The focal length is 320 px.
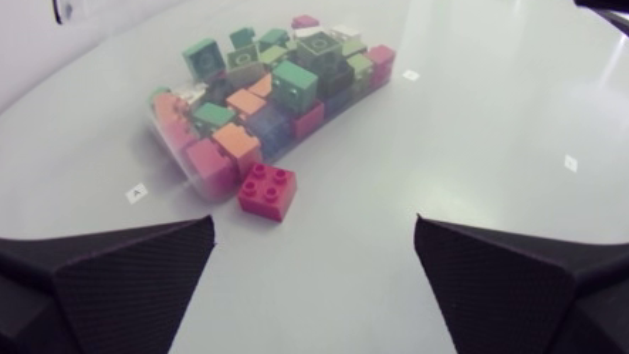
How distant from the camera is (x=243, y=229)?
221mm

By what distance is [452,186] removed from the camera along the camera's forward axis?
0.23 metres

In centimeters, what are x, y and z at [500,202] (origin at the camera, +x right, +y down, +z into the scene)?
(14.5, 2.3, 22.2)

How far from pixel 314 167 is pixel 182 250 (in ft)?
0.58

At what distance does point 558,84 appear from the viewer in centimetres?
31.6

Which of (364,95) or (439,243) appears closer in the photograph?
(439,243)

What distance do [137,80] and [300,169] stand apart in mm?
149

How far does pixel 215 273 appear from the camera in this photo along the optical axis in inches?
7.87

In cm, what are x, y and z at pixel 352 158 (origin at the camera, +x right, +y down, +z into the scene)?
(3.1, -1.5, 25.7)

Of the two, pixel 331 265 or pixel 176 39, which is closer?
pixel 176 39

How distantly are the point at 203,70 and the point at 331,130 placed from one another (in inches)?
5.76

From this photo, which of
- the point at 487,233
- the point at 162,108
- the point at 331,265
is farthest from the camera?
the point at 331,265

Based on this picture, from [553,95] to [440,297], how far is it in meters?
0.35

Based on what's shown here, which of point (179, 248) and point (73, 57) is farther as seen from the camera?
point (73, 57)

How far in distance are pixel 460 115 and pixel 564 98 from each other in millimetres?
169

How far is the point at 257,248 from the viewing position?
0.21m

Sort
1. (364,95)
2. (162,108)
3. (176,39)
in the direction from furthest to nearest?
(364,95) > (162,108) > (176,39)

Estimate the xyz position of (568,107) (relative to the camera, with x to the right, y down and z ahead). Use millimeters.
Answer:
(302, -73, 288)

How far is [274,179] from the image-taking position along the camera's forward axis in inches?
8.68

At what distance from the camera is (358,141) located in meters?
0.27

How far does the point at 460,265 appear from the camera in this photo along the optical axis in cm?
7.6

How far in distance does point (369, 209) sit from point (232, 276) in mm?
105

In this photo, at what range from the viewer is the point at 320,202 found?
0.23 meters
